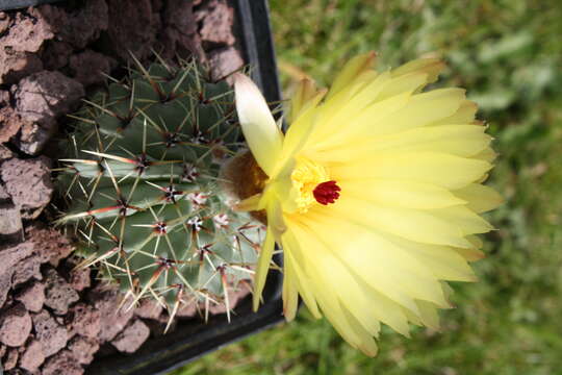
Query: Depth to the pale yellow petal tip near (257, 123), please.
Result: 19.5 centimetres.
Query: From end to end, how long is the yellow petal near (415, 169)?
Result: 3.6 centimetres.
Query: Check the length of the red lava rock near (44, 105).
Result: 2.3 centimetres.
